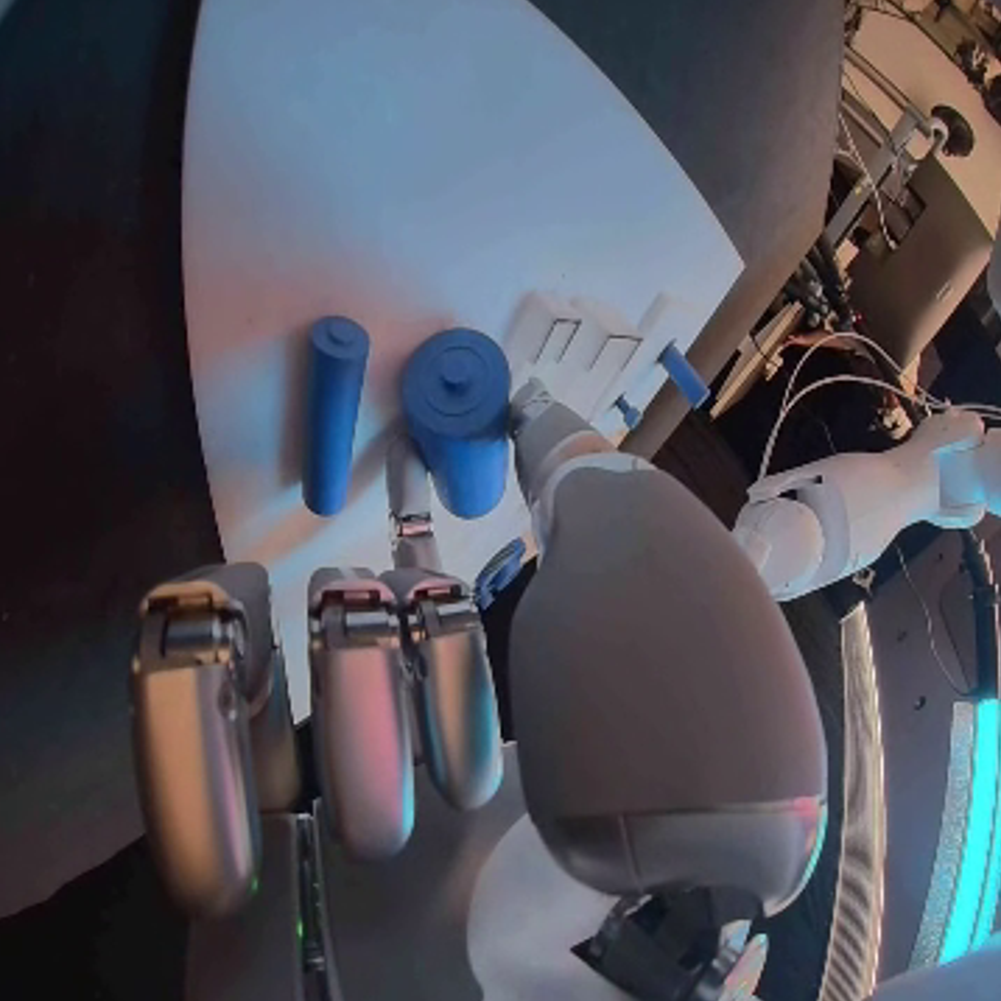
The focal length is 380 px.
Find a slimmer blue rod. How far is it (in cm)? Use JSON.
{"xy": [334, 409], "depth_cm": 8.3}
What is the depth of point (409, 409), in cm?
11.3
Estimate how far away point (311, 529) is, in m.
0.13
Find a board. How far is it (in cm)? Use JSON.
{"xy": [431, 171], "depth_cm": 7.1}
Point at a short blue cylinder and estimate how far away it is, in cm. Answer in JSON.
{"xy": [459, 406], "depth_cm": 11.5}
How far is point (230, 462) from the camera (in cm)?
8.4
